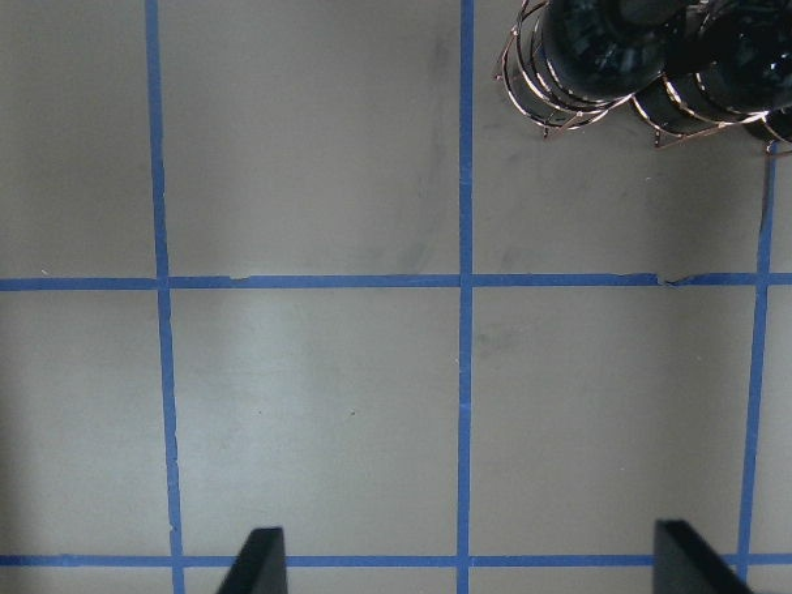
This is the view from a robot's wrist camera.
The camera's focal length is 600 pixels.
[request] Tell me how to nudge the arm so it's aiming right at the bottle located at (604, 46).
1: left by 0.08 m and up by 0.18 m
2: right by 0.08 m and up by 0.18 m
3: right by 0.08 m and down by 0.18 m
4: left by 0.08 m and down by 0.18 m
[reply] 2
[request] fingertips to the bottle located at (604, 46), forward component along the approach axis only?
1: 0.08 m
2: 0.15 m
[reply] 2
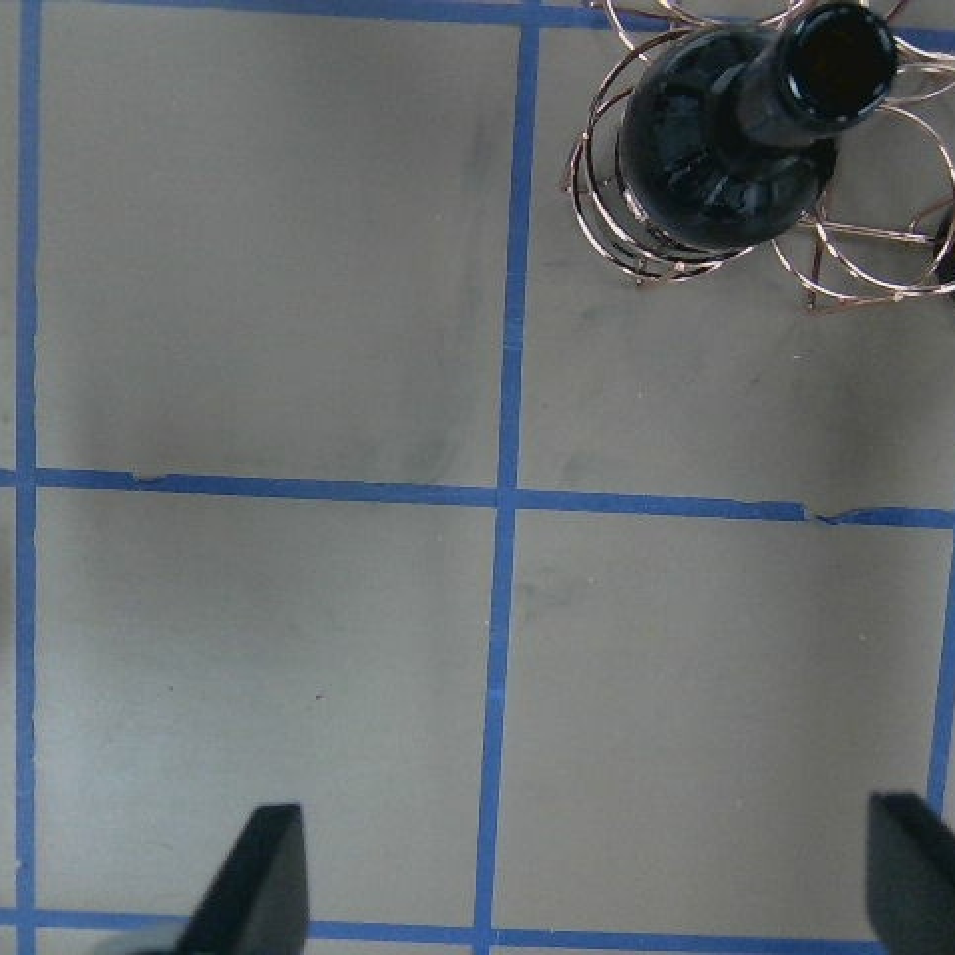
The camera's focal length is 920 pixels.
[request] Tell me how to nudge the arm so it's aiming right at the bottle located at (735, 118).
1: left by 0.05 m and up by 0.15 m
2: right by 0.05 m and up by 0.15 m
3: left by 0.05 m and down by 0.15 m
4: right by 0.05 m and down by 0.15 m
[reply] 2
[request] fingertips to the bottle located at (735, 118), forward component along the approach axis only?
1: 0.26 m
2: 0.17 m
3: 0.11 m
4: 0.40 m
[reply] 3
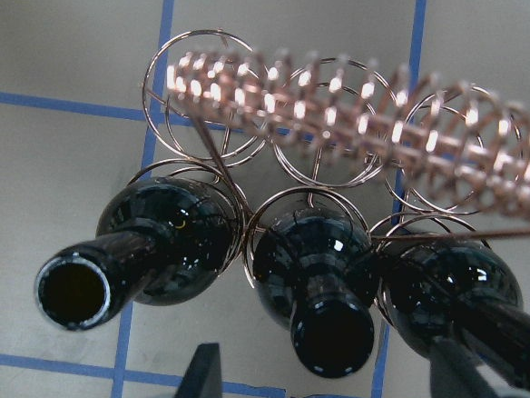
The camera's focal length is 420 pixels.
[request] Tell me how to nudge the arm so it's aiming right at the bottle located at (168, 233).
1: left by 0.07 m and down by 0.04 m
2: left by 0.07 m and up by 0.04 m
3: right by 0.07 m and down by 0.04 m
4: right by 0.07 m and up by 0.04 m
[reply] 2
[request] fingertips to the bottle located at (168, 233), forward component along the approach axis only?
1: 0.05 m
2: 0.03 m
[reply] 1
